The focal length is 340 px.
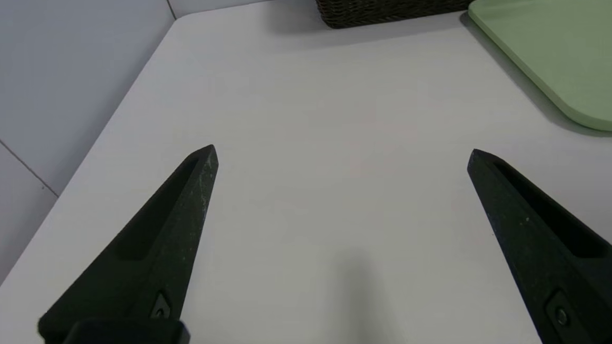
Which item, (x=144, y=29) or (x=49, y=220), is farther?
(x=144, y=29)

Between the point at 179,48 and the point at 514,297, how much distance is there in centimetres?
48.7

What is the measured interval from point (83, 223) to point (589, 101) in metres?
0.417

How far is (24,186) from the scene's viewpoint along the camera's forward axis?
286 mm

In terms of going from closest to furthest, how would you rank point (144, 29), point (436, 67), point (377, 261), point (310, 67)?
point (377, 261) → point (436, 67) → point (310, 67) → point (144, 29)

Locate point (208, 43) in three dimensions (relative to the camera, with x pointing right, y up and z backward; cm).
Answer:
(-13.8, 18.1, -48.0)

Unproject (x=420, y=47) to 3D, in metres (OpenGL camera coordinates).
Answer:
(0.130, 0.142, -0.379)

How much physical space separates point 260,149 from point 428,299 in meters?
0.179

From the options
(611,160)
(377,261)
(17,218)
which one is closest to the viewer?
(377,261)

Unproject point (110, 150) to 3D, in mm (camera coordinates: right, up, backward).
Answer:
(-189, 21, -332)

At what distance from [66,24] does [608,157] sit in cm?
49.7

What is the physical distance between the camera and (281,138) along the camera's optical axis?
302 millimetres

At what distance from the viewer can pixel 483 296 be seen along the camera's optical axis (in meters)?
0.179

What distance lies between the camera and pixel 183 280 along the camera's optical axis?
0.298 ft

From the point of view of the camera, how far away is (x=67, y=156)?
33.4 centimetres

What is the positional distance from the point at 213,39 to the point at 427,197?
0.393 m

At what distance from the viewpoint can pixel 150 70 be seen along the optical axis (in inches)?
17.60

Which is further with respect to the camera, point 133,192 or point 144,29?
point 144,29

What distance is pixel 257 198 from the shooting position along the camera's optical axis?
10.10 inches

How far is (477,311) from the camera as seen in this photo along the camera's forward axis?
0.175 m

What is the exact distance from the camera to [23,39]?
0.304 meters

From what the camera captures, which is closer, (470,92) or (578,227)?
(578,227)

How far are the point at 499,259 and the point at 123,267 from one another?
194 mm
